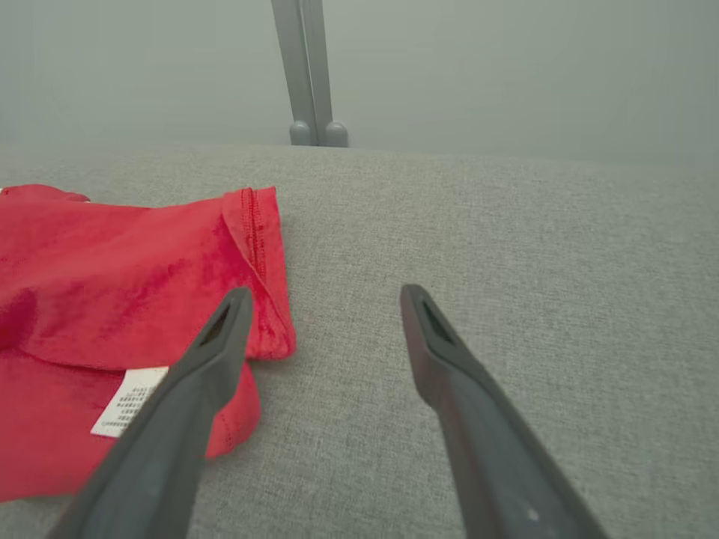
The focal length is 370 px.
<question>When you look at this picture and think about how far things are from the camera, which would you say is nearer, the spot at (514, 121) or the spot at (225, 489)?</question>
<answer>the spot at (225, 489)</answer>
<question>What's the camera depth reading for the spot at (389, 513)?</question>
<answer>14.6 cm</answer>
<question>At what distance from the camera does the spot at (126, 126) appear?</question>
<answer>71.2 cm</answer>
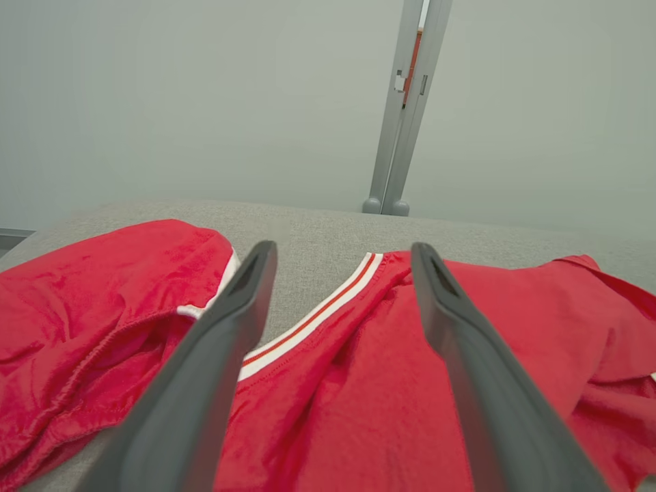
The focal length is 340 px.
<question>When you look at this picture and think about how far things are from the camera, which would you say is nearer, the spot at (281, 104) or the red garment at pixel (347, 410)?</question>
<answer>the red garment at pixel (347, 410)</answer>
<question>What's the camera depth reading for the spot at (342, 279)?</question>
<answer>31.0 cm</answer>
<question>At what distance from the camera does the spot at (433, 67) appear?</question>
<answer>58.6 cm</answer>
